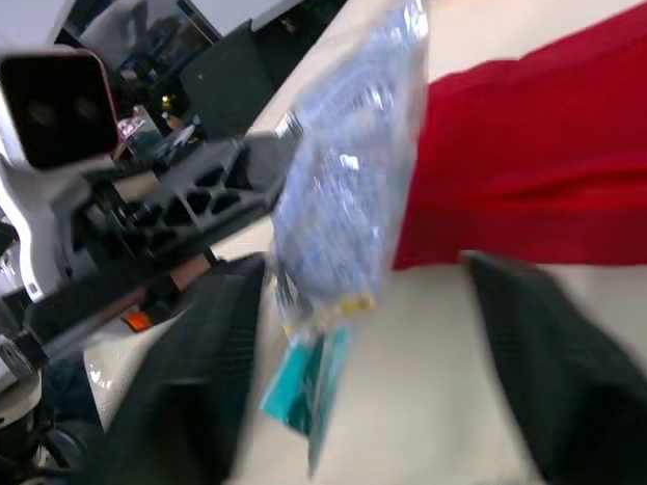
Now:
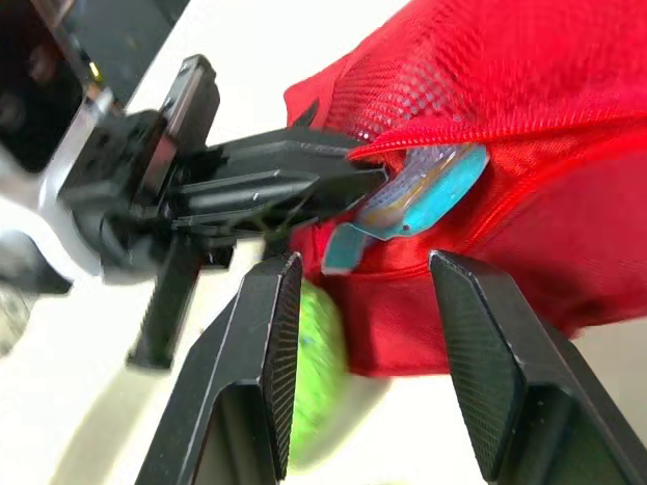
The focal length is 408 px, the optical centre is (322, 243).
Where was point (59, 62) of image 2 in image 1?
moved
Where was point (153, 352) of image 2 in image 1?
moved
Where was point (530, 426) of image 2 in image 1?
on the gripper
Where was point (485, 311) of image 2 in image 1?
on the gripper
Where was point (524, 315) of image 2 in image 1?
on the gripper
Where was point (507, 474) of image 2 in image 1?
on the gripper
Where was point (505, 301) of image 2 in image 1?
on the gripper
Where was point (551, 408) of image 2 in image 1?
on the gripper
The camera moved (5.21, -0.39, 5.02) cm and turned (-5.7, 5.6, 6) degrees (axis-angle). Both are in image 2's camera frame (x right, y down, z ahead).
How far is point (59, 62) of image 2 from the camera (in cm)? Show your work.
Same point in image 1: it moved, so can't triangulate
Depth by eye ≈ 12.2 cm
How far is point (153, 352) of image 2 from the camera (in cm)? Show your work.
Same point in image 1: it moved, so can't triangulate
Depth by eye ≈ 12.7 cm
